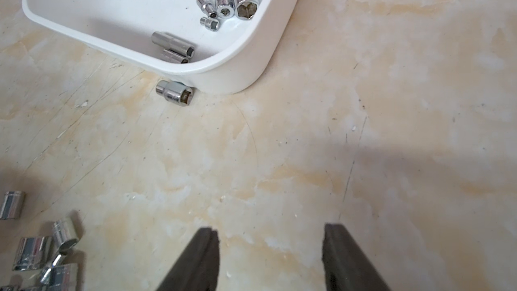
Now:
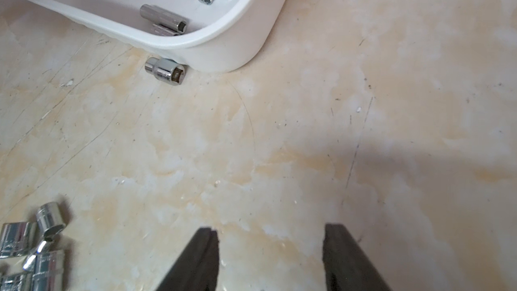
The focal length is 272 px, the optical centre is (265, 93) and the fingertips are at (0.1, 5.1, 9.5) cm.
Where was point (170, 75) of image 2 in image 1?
[179, 97]
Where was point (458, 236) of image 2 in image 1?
[448, 247]
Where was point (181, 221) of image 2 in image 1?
[188, 234]
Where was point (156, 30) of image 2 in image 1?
[167, 55]
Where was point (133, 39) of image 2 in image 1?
[145, 65]
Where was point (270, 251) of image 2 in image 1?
[272, 262]
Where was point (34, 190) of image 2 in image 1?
[49, 206]
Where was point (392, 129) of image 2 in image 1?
[385, 146]
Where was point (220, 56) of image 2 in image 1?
[226, 80]
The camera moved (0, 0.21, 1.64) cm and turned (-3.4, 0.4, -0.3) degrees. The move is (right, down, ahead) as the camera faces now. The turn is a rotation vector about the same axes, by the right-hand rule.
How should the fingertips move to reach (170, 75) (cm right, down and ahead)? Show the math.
Same point in image 1: (179, 97)
Lens distortion: small
Corrected for the turn = (179, 97) rotated by (3.4, -0.4, 0.3) degrees = (177, 80)
Disparity in x = 177 - 170 = 7 px, too small to triangulate
Depth by eye: about 21.1 cm
Right of the camera = (x - centre x) * depth / focal length = (170 - 265) * 21.1 / 272 = -7.4 cm
Down from the camera = (y - centre y) * depth / focal length = (75 - 93) * 21.1 / 272 = -1.4 cm
Offset = (right, down, depth) - fingertips = (-7.4, -1.4, 21.1) - (0.1, 5.1, 9.5) = (-7.5, -6.5, 11.6) cm
Between the fingers? no
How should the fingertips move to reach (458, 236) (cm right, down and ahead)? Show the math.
Same point in image 1: (448, 247)
Lens distortion: small
Corrected for the turn = (448, 247) rotated by (3.4, -0.4, 0.3) degrees = (439, 227)
Disparity in x = 439 - 458 = -19 px
Pixels from centre = 439 - 265 = 174 px
Depth = (focal length * move right - pixels from centre * move ahead) / disparity = (272 * 0 - 174 * 1.64) / (-19) = (0 - 285.36) / (-19) = -285.36 / (-19) = 15.0 cm
Right of the camera: about 10.7 cm
Down from the camera: about 7.4 cm
Offset = (right, down, depth) - fingertips = (10.7, 7.4, 15.0) - (0.1, 5.1, 9.5) = (10.6, 2.3, 5.5) cm
Between the fingers? no
